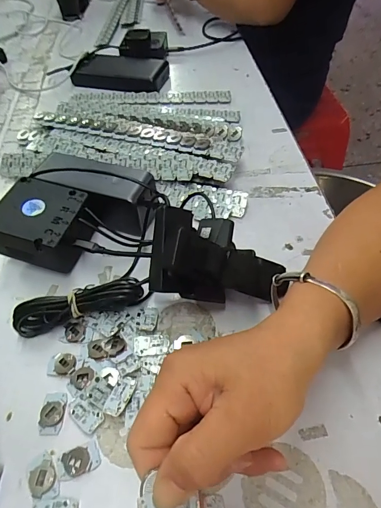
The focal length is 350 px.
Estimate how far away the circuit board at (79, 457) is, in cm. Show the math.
Edges: (57, 470), (100, 451)
Physical span: about 3.3 cm
Span in pixels = sqrt((100 - 57)^2 + (470 - 451)^2) = 47 px
Distance = focal length * physical span / span in pixels = 350 * 3.3 / 47 = 24.6 cm
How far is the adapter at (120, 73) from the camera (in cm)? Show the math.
Edges: (74, 69), (168, 77)
Physical span: about 16.0 cm
Span in pixels = sqrt((168 - 74)^2 + (77 - 69)^2) = 94 px
Distance = focal length * physical span / span in pixels = 350 * 16.0 / 94 = 59.6 cm
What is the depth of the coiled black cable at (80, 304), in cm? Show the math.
Edges: (12, 324), (148, 281)
Physical span: about 12.6 cm
Span in pixels = sqrt((148 - 12)^2 + (324 - 281)^2) = 143 px
Distance = focal length * physical span / span in pixels = 350 * 12.6 / 143 = 30.8 cm
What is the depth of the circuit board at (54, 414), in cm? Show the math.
Edges: (56, 392), (47, 435)
Physical span: about 3.4 cm
Span in pixels = sqrt((56 - 47)^2 + (435 - 392)^2) = 44 px
Distance = focal length * physical span / span in pixels = 350 * 3.4 / 44 = 27.0 cm
